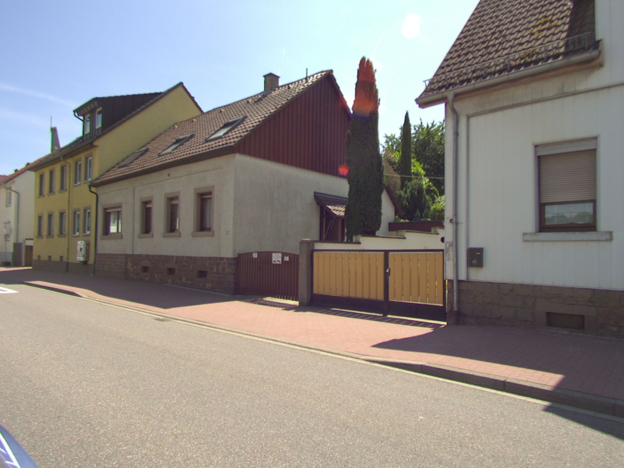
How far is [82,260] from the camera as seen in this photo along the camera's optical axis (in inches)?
839

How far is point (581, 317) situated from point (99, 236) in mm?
20613

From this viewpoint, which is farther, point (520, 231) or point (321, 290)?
point (321, 290)

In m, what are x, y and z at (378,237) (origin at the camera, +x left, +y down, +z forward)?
(-2.18, 0.10, 13.15)

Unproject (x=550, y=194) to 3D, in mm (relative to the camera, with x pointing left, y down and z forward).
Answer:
(-4304, -697, 7201)

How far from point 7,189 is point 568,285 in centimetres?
3838

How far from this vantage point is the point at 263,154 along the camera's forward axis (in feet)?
46.2

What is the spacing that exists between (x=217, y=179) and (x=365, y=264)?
6575 millimetres

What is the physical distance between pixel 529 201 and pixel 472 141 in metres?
1.63

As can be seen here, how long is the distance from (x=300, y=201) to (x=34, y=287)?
1134cm

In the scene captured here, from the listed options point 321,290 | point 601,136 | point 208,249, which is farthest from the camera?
point 208,249

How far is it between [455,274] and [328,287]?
350 centimetres

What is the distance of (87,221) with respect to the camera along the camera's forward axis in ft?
73.5

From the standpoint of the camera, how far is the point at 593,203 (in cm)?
682

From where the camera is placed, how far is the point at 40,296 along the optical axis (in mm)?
13822

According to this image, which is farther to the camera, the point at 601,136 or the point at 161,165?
the point at 161,165

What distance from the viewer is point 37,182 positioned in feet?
93.1

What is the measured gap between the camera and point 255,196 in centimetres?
1382

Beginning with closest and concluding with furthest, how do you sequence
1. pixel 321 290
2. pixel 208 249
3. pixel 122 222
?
1. pixel 321 290
2. pixel 208 249
3. pixel 122 222

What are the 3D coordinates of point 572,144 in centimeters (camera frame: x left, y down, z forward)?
(-445, -149, 682)

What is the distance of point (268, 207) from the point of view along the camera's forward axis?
46.8 feet

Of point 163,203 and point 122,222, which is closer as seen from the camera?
point 163,203

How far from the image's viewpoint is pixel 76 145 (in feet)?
86.0
